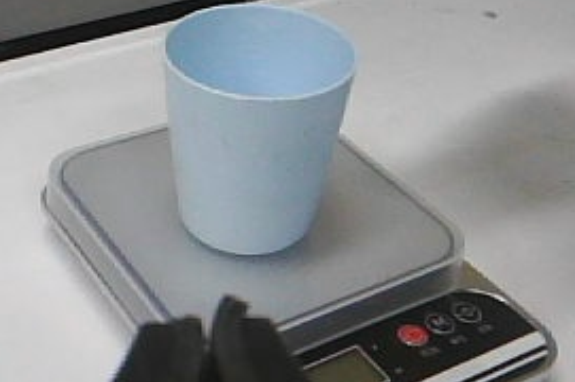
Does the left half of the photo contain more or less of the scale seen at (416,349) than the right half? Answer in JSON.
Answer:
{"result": "less"}
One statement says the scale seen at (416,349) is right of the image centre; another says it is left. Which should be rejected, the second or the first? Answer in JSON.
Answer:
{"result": "the second"}
